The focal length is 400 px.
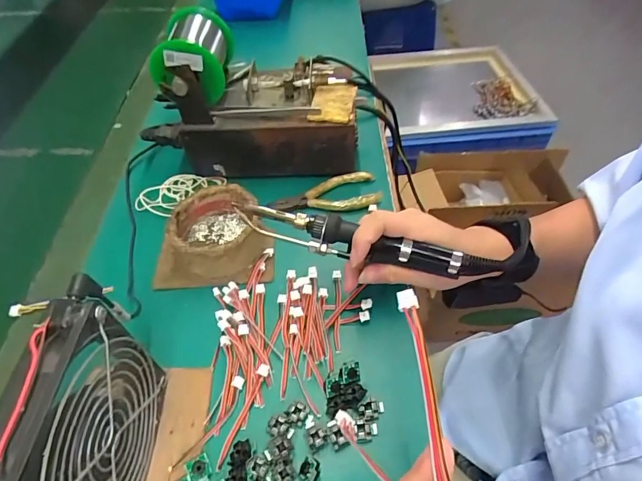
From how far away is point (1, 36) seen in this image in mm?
840

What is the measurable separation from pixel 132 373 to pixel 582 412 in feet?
0.949

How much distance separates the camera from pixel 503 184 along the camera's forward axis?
3.486ft

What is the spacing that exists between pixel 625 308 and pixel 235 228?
12.34 inches

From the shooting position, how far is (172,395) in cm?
30.6

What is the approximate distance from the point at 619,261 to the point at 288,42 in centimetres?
80.8

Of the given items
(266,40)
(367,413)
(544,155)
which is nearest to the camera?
(367,413)

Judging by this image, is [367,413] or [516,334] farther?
[516,334]

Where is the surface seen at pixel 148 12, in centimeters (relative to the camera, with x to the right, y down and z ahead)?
(-31.4, -41.7, 73.7)

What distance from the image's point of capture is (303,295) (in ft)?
1.126

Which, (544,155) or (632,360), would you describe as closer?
(632,360)

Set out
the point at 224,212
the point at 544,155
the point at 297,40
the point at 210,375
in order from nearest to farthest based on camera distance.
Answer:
the point at 210,375 → the point at 224,212 → the point at 297,40 → the point at 544,155

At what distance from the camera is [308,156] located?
17.03 inches

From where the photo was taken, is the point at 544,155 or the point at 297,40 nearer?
the point at 297,40

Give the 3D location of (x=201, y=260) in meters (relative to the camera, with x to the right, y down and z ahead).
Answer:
(-0.103, 0.017, 0.348)

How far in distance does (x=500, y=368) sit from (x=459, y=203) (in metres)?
0.690

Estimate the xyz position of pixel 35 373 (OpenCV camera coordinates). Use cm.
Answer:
(-13.8, 6.4, 19.5)

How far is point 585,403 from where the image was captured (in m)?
0.261

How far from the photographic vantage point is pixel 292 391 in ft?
1.001

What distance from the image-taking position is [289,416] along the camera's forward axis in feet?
0.943

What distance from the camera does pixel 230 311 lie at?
33.9 centimetres

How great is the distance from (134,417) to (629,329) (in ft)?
1.012

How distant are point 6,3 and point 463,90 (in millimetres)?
1261
